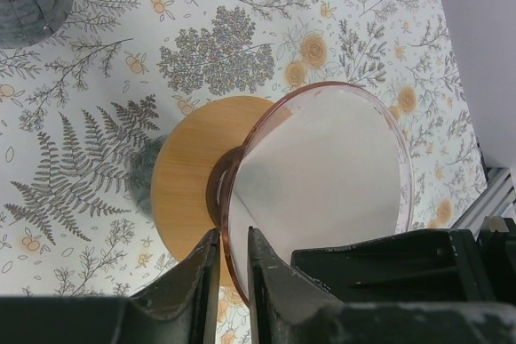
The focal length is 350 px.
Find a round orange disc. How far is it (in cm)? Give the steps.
Pixel: (183, 178)
Edges: (162, 240), (230, 97)
Span in pixels = sqrt((230 - 162)^2 + (240 - 97)^2) = 158 px
Real span ≈ 9.3 cm
Depth = focal length * real span / span in pixels = 350 * 9.3 / 158 = 20.6 cm
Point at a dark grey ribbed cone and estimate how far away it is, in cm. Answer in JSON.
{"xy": [1, 9], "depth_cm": 22.2}
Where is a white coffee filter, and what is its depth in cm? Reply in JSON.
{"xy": [321, 178], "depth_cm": 18.6}
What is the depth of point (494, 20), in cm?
53.4
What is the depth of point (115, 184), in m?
0.315
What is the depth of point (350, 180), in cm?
18.6
